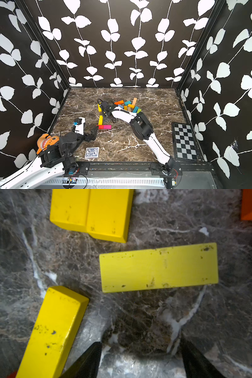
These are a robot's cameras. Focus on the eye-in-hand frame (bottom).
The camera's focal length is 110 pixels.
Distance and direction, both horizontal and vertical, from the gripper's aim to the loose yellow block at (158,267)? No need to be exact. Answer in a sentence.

Pointing the fingers straight at the loose yellow block at (158,267) calls for a shift of 1 cm right and 6 cm up.

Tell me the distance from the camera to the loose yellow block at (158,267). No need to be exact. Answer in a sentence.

The z-distance from the camera to the loose yellow block at (158,267) is 8 cm.

